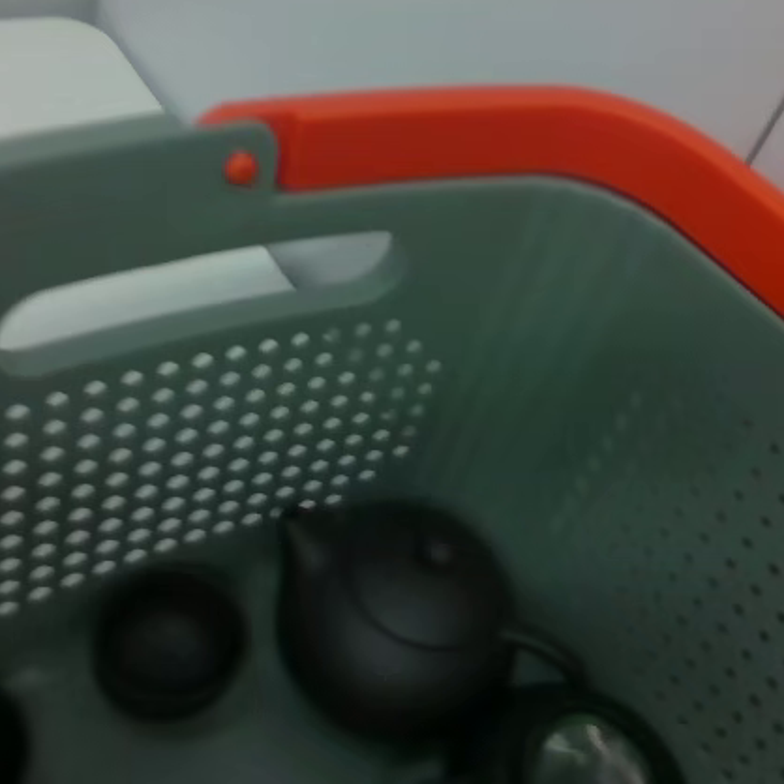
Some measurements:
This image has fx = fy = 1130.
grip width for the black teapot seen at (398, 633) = 2.9 inches
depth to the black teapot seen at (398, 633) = 13.4 inches
